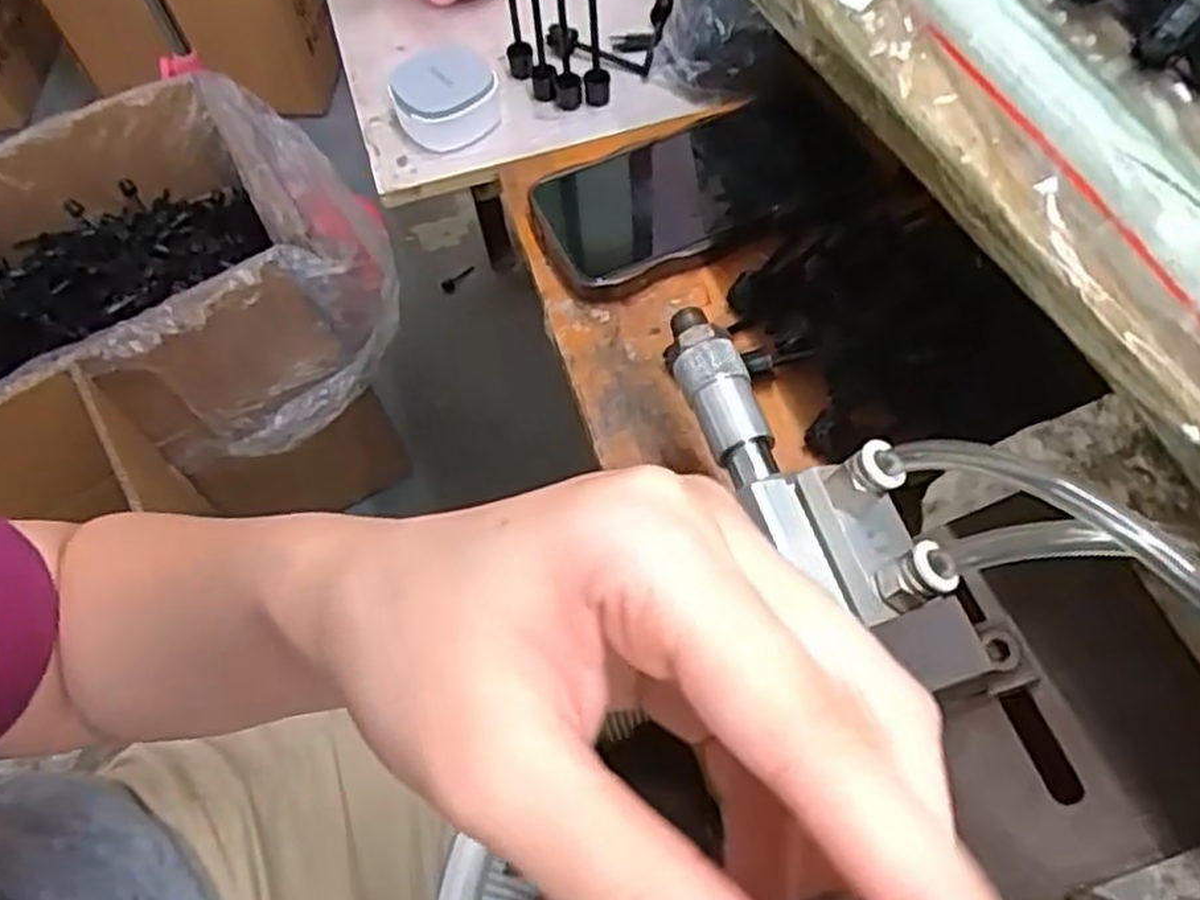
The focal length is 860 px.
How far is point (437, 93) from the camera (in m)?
0.458
